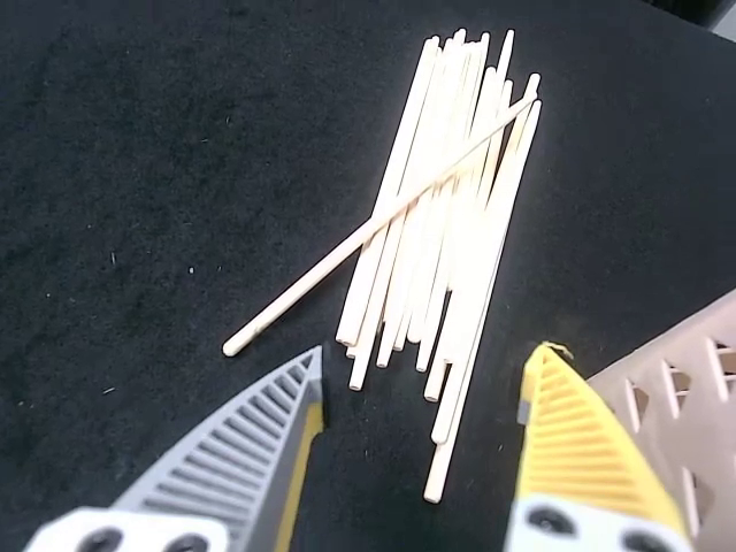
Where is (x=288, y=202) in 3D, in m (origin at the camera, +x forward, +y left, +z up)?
(0.233, 0.035, 0.033)

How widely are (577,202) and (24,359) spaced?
0.817 feet

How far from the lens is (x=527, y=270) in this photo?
23.6 centimetres

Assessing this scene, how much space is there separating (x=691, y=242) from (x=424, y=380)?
166mm

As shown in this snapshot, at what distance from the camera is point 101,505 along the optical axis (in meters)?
0.16

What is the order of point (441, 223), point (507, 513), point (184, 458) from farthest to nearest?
1. point (441, 223)
2. point (507, 513)
3. point (184, 458)

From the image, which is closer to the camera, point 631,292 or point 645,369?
point 645,369

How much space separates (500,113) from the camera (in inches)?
10.91

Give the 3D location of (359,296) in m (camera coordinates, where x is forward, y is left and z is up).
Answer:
(0.208, 0.003, -0.008)

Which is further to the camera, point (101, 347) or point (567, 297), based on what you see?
point (567, 297)

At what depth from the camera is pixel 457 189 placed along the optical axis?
0.24m

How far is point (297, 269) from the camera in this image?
0.710 ft

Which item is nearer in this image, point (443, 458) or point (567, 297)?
point (443, 458)

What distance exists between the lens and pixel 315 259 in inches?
8.68

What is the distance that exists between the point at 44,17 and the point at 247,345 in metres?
0.21

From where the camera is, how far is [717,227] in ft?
0.90

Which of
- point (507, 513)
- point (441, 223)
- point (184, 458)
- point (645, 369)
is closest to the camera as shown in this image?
point (184, 458)

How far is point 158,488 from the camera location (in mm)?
85

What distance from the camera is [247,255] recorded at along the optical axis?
216 millimetres

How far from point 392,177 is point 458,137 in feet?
0.14

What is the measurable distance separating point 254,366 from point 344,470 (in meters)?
0.05

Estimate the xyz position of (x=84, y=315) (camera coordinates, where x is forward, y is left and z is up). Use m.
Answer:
(0.191, 0.103, -0.015)

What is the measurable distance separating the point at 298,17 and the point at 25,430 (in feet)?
0.81
